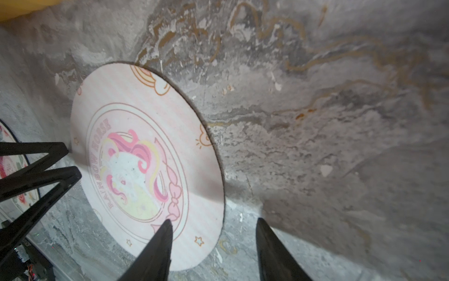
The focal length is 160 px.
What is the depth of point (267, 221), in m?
0.100
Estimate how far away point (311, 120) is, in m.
0.078
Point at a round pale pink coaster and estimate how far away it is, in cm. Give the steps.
Location: (144, 153)
Opposite edges: (101, 67), (193, 266)
Span in pixels = √((193 - 101)² + (266 - 67)²) = 219 px
True span ≈ 17.8 cm
Distance = focal length · true span / span in pixels = 160 · 17.8 / 219 = 13.0 cm
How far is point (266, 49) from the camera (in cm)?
7.9
